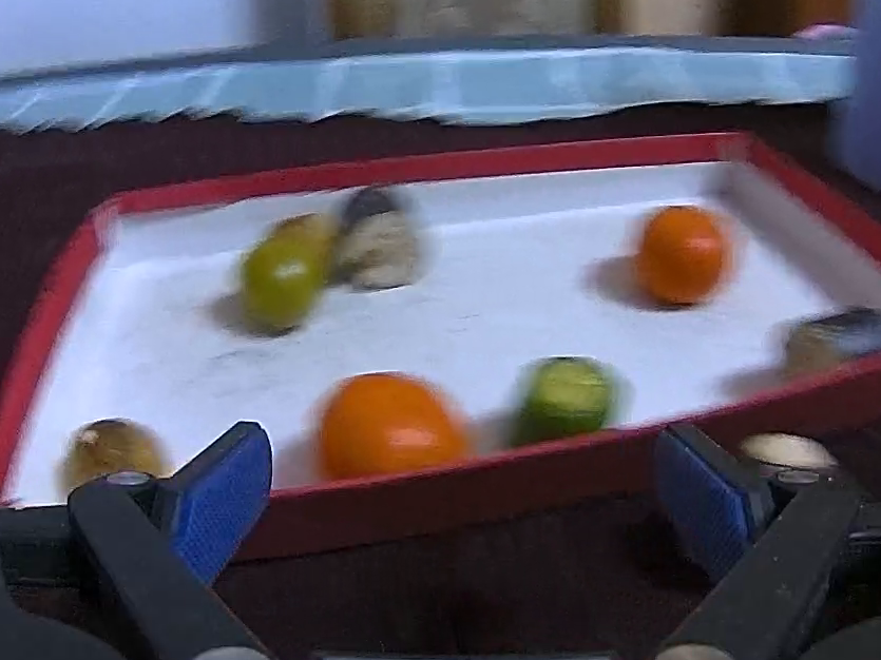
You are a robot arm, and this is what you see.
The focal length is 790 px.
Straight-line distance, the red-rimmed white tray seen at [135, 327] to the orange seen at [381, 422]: 14.5 cm.
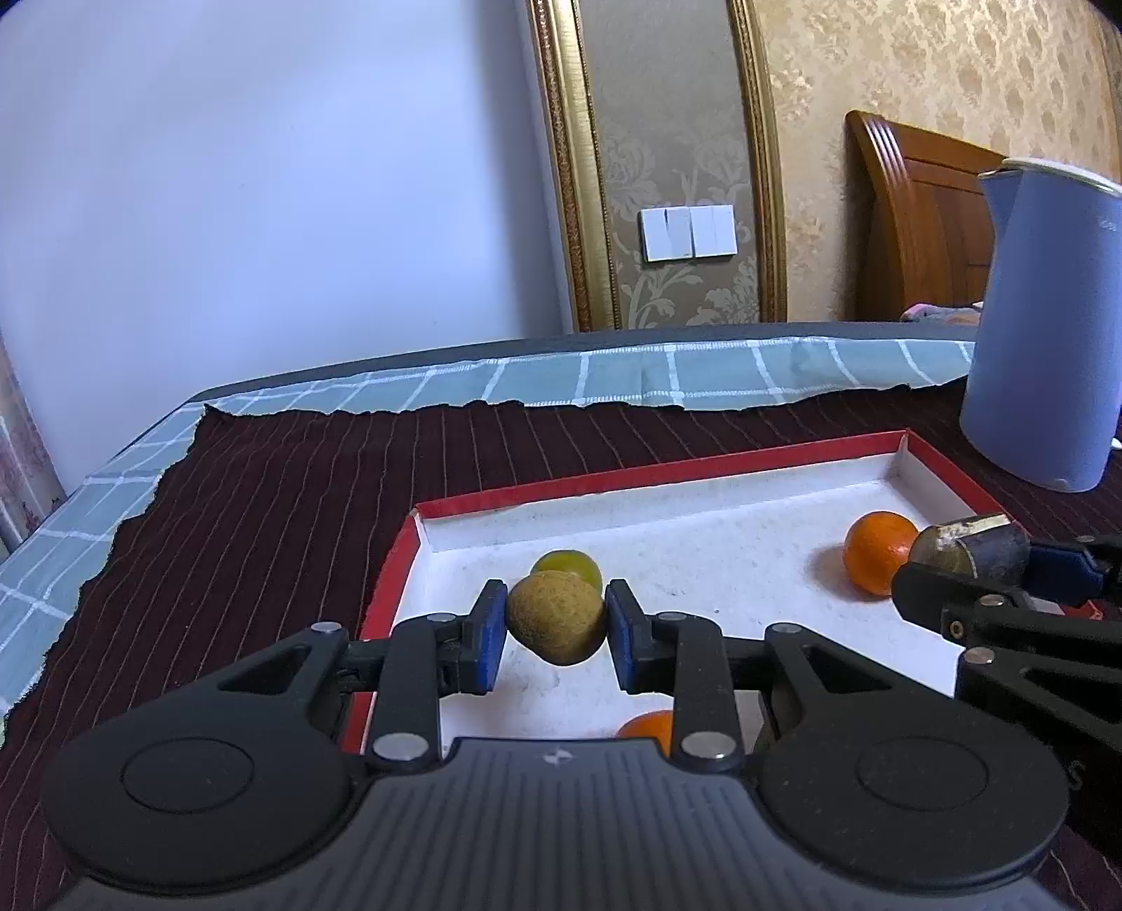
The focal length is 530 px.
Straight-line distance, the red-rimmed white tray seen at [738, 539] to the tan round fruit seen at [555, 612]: 16.8 cm.
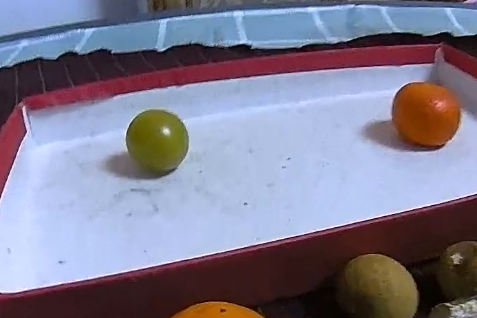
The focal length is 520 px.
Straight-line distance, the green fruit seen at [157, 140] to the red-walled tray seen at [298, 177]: 7.5 cm.
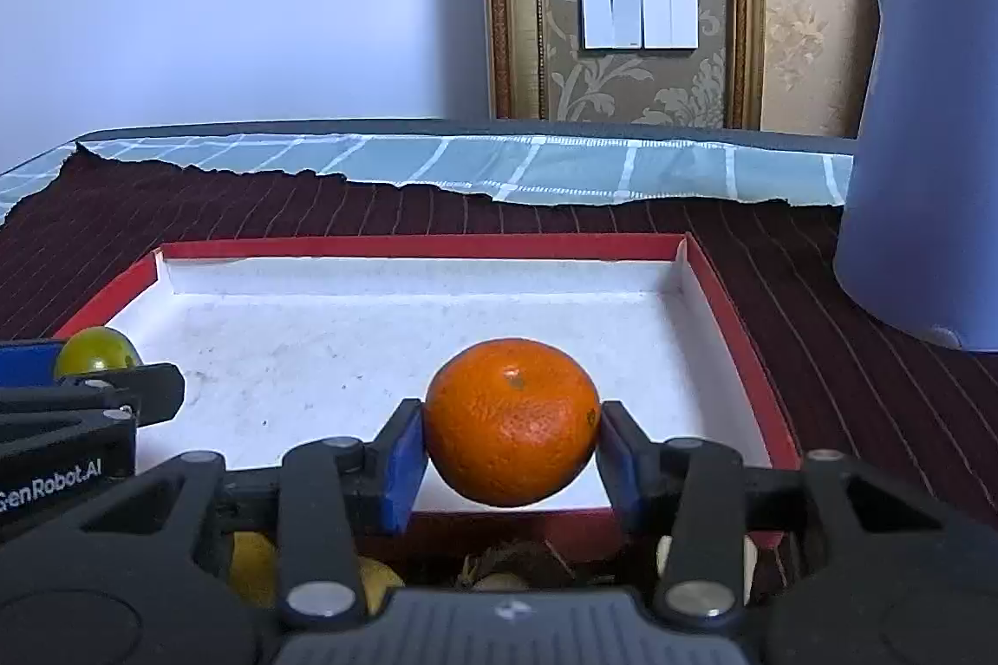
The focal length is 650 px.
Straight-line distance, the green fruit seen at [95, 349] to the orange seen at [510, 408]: 13.5 cm.
